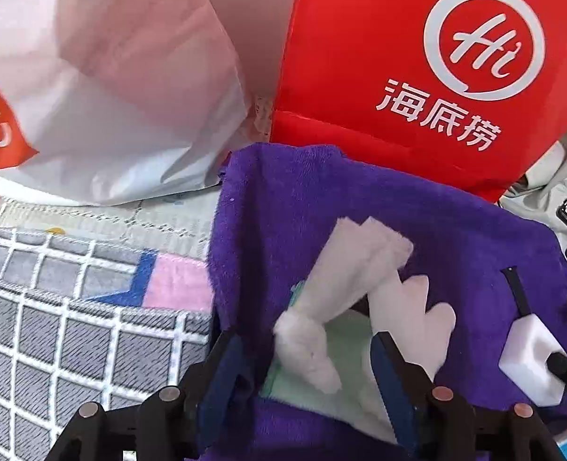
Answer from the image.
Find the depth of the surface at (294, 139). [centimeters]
Roughly 21.5 cm.
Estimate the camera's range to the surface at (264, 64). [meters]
Roughly 0.229 m.
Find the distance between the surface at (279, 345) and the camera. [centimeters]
Roughly 13.6 cm.
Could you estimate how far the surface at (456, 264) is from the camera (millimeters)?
Roughly 212 mm.
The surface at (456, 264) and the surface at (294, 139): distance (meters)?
Roughly 0.167 m.
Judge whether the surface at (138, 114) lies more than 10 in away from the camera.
No.
